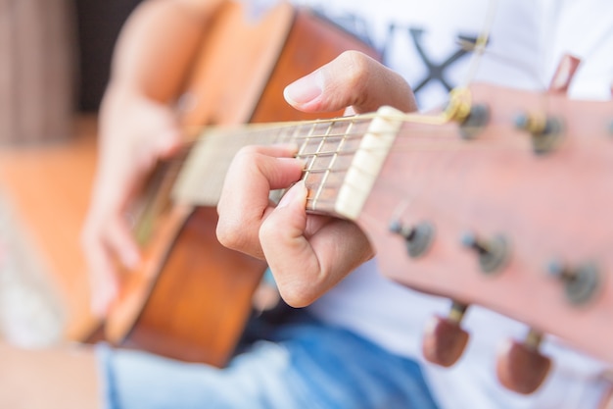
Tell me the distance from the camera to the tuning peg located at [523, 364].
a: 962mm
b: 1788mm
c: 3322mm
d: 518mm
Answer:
d
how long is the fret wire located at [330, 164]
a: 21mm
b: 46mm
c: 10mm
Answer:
b
